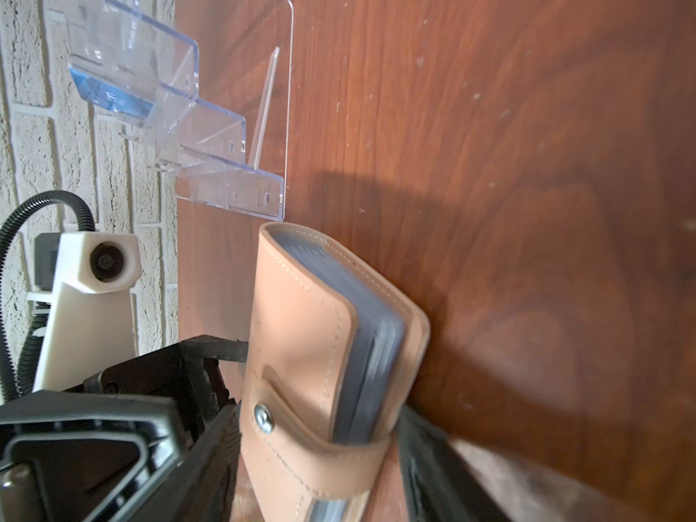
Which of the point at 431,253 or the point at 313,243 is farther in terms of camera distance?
the point at 313,243

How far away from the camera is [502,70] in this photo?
0.226ft

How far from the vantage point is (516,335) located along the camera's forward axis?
0.071 metres

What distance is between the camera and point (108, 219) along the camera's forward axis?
0.450 metres

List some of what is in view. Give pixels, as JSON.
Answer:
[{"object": "clear acrylic tiered rack", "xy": [211, 149]}, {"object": "card holder", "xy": [302, 343]}]

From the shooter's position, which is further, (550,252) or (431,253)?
(431,253)

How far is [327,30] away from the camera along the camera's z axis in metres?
0.115

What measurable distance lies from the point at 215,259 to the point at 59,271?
134 millimetres

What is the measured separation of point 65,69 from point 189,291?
0.349m

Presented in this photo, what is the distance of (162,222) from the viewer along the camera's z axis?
19.70 inches

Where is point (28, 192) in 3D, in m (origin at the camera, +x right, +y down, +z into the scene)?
(-0.465, -0.093, 0.381)

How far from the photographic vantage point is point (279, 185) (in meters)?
0.153

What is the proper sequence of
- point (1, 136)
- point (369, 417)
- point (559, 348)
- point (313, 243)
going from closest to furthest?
1. point (559, 348)
2. point (369, 417)
3. point (313, 243)
4. point (1, 136)

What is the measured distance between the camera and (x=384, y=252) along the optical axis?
0.100 m

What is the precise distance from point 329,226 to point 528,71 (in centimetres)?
7.8

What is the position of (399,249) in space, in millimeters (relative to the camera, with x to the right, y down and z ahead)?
(16, -3, 95)

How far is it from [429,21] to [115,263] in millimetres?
177

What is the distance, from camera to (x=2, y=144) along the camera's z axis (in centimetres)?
35.6
